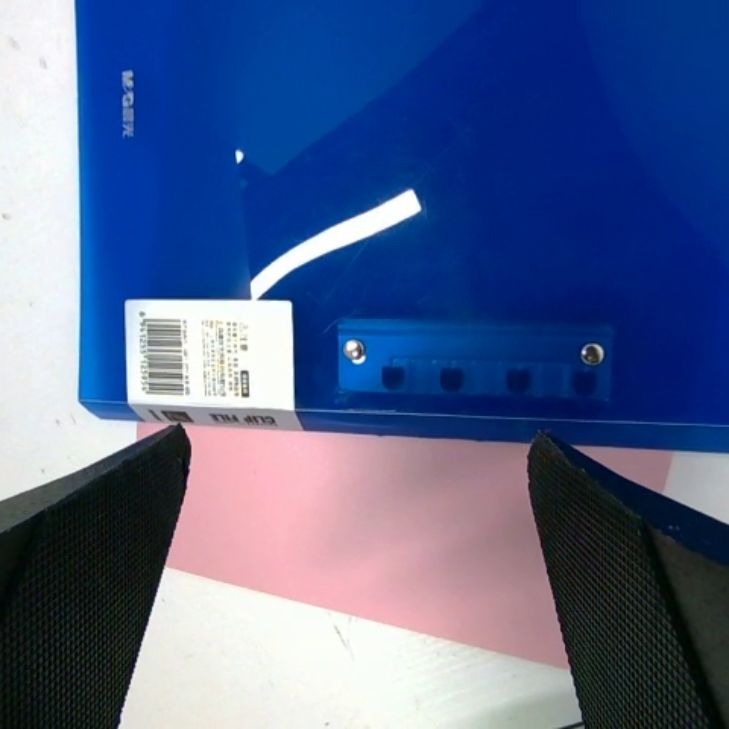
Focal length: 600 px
### what's the side-to-side gap from the fingers to the pink sheet at (380,517)
0.3 inches right.

### how much left or right till im lined up with the blue file at (501,183)
1.9 inches right.

